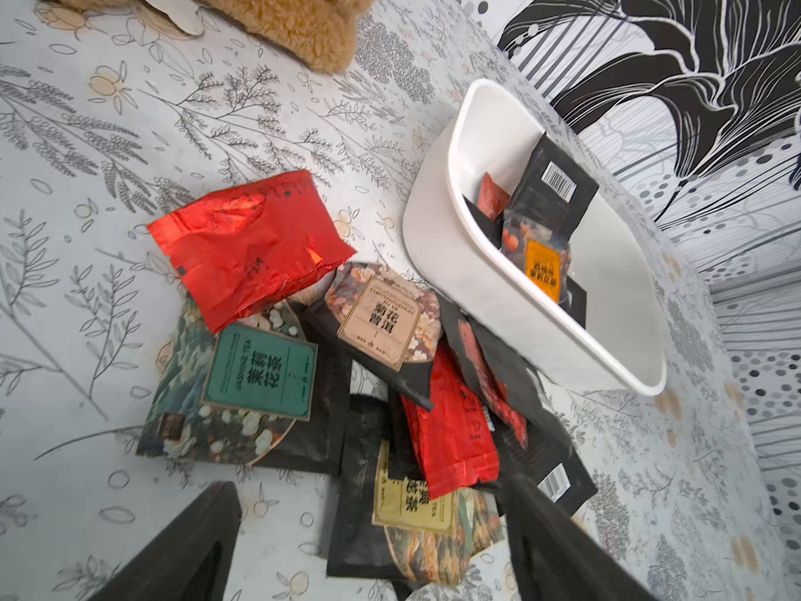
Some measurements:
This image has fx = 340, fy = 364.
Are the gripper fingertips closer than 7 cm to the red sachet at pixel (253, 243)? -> No.
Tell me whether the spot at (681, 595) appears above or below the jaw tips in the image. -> Below.
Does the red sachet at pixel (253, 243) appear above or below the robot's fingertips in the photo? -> Above.
